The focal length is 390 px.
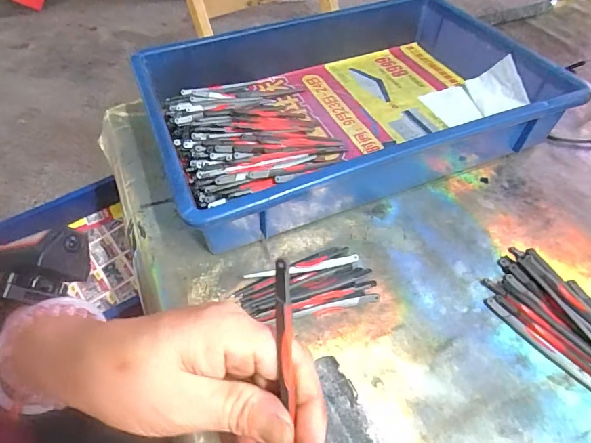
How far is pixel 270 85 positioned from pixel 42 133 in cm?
120.9

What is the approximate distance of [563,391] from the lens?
0.291 m

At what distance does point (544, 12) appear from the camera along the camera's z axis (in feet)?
2.251

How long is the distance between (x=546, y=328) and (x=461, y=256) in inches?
3.34

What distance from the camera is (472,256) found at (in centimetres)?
36.7

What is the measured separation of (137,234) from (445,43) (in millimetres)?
500

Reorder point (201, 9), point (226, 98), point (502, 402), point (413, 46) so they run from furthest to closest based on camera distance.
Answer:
point (201, 9)
point (413, 46)
point (226, 98)
point (502, 402)

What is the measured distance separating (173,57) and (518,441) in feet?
1.709

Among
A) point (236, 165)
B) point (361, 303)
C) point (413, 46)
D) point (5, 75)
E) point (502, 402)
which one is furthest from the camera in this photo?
point (5, 75)

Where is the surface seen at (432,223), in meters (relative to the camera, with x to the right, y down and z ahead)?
(0.135, 0.002, 0.392)

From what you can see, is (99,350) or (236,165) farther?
(236,165)

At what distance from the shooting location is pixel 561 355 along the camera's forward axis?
0.305m

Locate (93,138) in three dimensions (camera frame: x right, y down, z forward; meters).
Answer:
(-0.711, -0.292, 1.362)

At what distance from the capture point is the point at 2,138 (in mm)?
1373

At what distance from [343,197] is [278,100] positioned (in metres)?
0.185

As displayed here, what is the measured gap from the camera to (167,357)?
174 mm

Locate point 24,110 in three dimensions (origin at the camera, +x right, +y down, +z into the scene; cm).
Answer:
(-104.8, -43.1, 149.0)

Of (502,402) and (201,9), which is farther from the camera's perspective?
(201,9)

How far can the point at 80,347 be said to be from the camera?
182mm

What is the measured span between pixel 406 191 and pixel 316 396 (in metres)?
0.283

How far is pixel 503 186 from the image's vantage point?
42.4cm

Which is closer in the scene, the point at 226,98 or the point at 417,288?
the point at 417,288

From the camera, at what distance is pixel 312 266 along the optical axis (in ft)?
1.154
